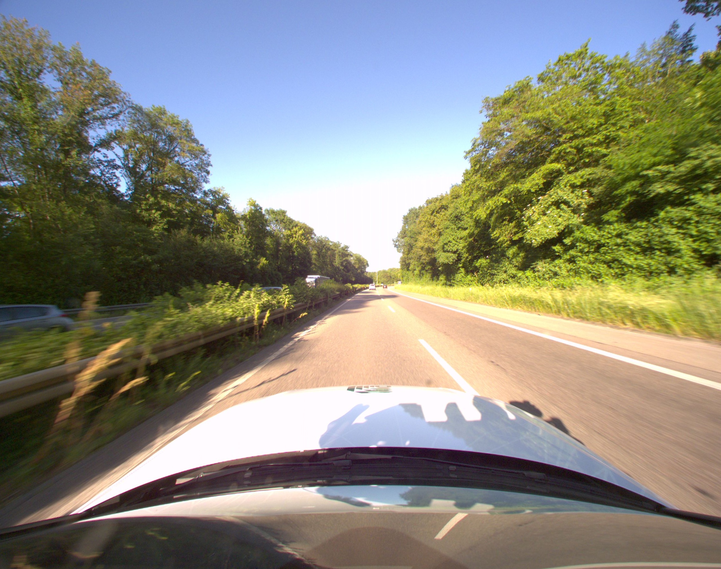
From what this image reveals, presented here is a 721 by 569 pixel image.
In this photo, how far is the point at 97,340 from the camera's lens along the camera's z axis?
334 centimetres

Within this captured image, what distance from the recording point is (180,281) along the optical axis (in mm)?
28740

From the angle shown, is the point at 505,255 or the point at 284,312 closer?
the point at 284,312

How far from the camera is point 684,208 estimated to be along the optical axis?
10.6 m

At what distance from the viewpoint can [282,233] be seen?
6986 centimetres

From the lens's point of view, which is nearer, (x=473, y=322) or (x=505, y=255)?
(x=473, y=322)

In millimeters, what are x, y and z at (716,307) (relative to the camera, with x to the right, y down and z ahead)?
(8574, 592, 6587)

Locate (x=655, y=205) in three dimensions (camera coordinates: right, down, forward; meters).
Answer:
(12.34, -3.27, 11.48)

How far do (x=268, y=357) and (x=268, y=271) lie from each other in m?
48.0

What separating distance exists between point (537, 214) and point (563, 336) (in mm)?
11762

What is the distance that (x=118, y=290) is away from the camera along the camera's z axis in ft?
71.0

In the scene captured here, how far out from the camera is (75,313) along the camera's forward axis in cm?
1013

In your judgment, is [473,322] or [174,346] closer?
[174,346]

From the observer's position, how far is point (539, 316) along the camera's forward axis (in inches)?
468

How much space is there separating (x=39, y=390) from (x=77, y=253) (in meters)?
22.9

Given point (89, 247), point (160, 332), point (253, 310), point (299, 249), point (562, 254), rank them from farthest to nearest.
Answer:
point (299, 249) > point (89, 247) > point (562, 254) > point (253, 310) > point (160, 332)

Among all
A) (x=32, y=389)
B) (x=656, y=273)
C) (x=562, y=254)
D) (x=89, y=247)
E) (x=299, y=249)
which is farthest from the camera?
(x=299, y=249)

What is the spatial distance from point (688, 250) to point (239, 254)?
41068mm

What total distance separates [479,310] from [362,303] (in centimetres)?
991

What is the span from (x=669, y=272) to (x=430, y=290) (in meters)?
26.5

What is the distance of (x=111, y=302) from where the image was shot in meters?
20.9

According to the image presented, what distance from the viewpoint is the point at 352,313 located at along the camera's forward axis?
570 inches

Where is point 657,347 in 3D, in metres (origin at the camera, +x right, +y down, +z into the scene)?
(6.58, 1.45, 6.07)
